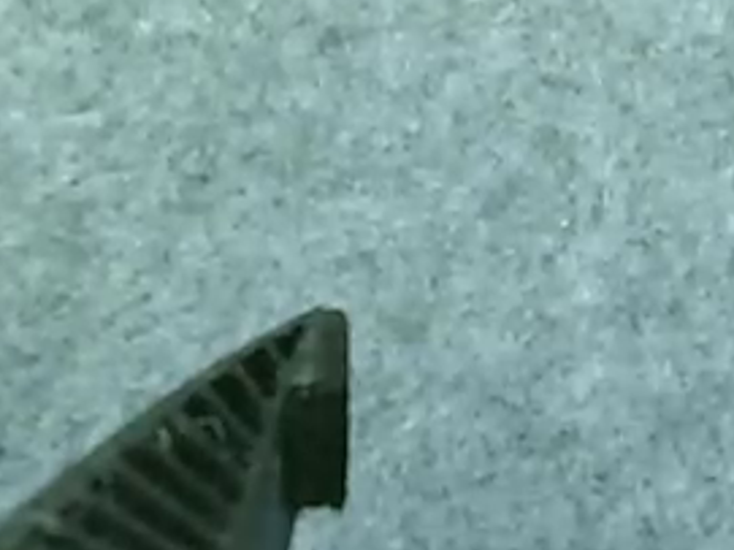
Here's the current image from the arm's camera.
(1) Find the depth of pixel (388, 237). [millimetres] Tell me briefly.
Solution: Pixel (388, 237) sits 149 mm from the camera.
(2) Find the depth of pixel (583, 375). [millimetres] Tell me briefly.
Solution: Pixel (583, 375) sits 149 mm from the camera.
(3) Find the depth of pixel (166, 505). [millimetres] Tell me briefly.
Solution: Pixel (166, 505) sits 98 mm from the camera.
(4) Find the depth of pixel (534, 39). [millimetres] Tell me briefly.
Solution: Pixel (534, 39) sits 154 mm from the camera.
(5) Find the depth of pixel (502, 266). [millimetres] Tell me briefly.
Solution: Pixel (502, 266) sits 150 mm from the camera.
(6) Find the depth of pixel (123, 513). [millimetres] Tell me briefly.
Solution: Pixel (123, 513) sits 97 mm from the camera.
